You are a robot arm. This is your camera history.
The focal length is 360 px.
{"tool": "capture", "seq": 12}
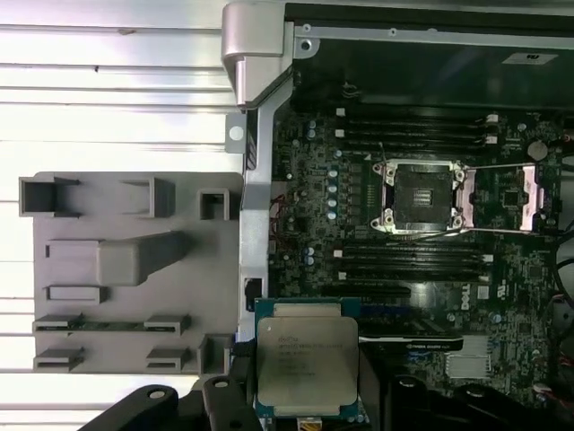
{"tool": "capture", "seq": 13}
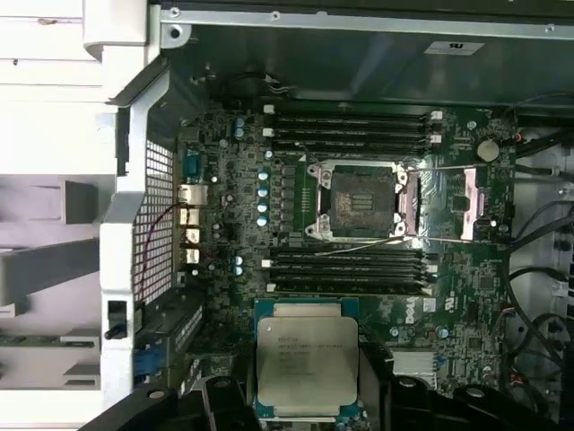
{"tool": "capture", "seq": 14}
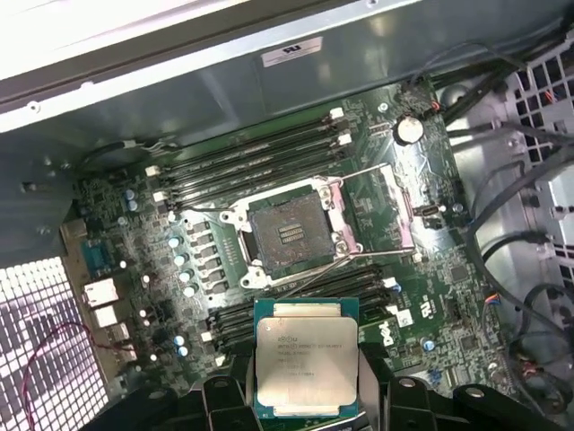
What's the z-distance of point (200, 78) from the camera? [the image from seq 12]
0.365 m
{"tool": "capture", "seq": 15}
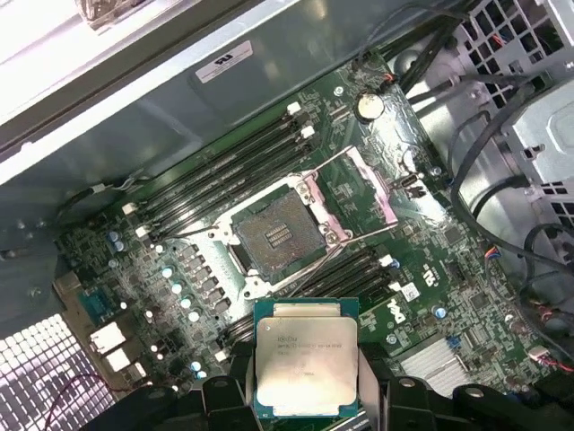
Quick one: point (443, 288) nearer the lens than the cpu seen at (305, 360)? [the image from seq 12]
Nope
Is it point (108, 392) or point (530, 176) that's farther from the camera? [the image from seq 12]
Point (108, 392)
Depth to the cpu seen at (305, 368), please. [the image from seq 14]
0.146 m
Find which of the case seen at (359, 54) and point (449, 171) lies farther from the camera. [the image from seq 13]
Point (449, 171)
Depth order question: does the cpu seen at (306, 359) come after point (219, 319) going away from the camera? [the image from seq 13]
Nope
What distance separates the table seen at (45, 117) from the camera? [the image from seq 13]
0.338 m
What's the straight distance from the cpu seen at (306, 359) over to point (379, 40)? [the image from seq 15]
0.247 m
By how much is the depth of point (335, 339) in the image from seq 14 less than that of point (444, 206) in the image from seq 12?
0.211 m
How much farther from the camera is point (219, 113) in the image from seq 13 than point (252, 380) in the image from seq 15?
0.190 m
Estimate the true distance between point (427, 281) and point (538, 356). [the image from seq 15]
0.109 m
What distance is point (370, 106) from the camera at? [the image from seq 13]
0.326 m
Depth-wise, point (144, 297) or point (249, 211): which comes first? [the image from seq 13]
Point (144, 297)
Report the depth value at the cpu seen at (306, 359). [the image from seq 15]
0.146 m
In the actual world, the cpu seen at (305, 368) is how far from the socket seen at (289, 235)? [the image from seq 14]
0.150 m
